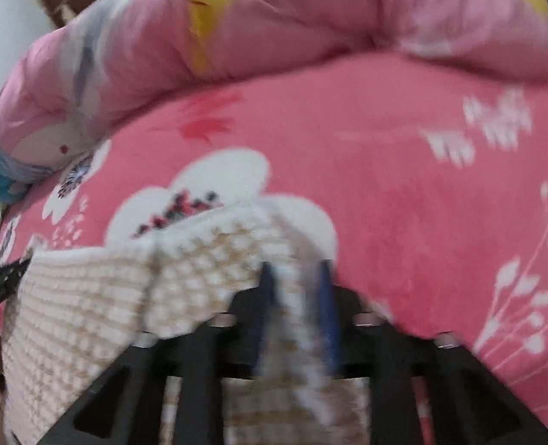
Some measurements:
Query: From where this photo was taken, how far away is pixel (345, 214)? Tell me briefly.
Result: From the viewpoint of this photo, pixel (345, 214) is 162 mm away.
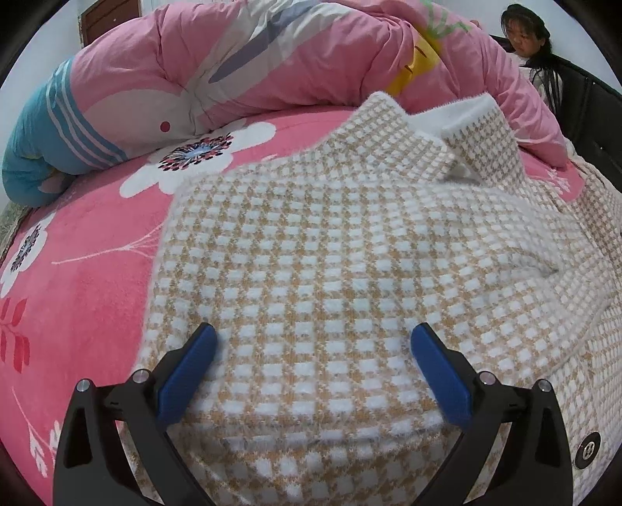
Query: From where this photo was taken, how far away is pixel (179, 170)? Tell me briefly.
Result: From the viewpoint of this photo, pixel (179, 170) is 258 mm away.
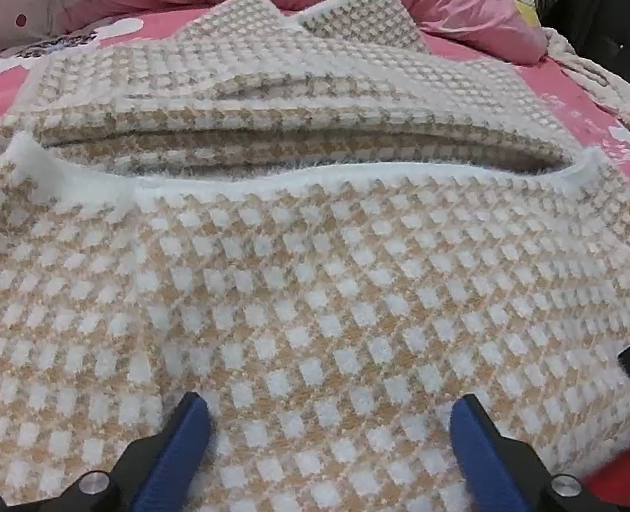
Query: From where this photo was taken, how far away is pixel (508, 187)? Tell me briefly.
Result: From the viewpoint of this photo, pixel (508, 187) is 197 mm away.
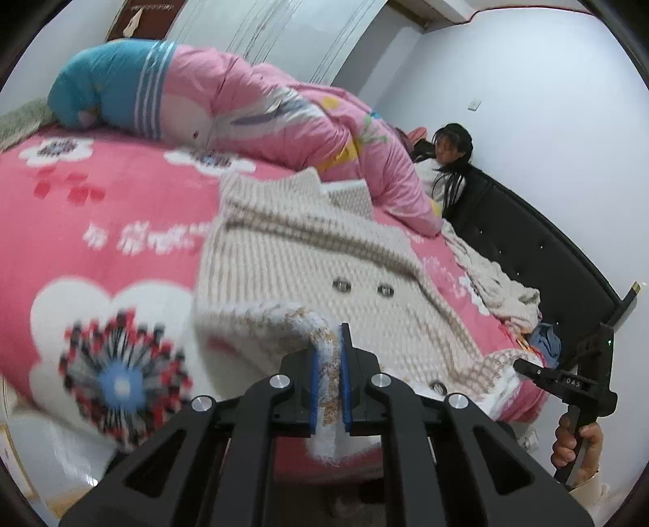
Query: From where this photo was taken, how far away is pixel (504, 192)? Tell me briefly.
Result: From the viewpoint of this photo, pixel (504, 192) is 900 mm away.
